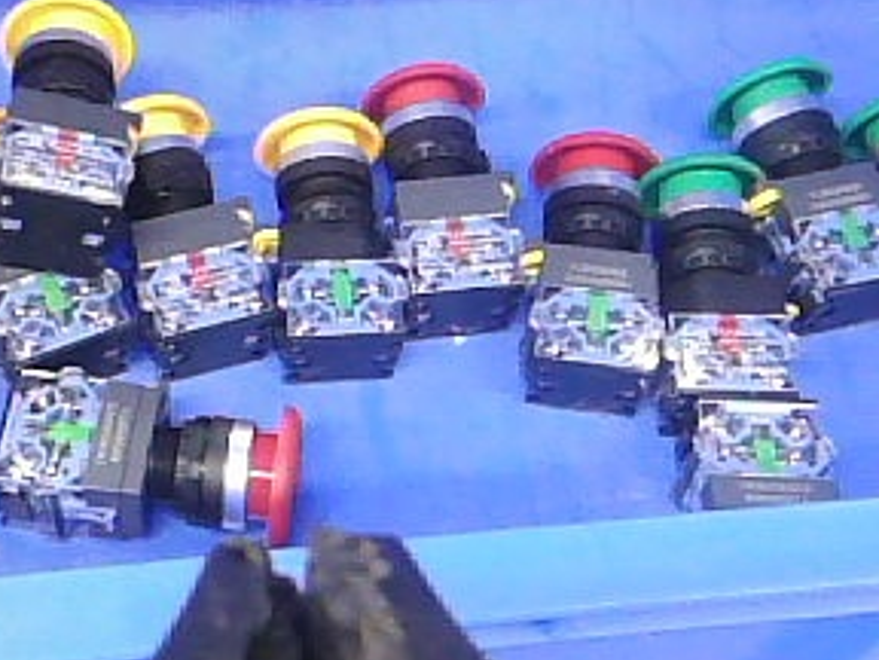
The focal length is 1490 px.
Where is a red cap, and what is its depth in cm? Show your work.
Location: (584, 151)
Edges: (533, 166), (651, 147)
Apparent span = √((651 - 533)² + (166 - 147)²) = 120 px
Actual span ≈ 3.4 cm
Depth = focal length × actual span / apparent span = 1490 × 3.4 / 120 = 42.2 cm
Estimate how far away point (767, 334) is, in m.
0.410
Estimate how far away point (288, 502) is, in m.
0.378
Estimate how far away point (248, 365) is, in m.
0.428
